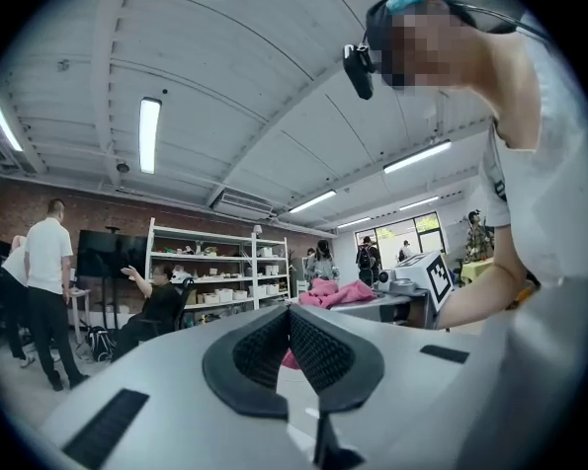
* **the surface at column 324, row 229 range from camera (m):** 5.88
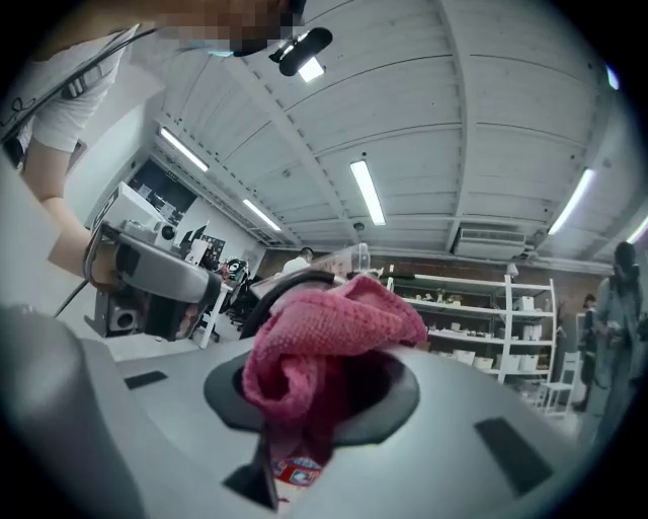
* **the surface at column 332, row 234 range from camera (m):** 4.12
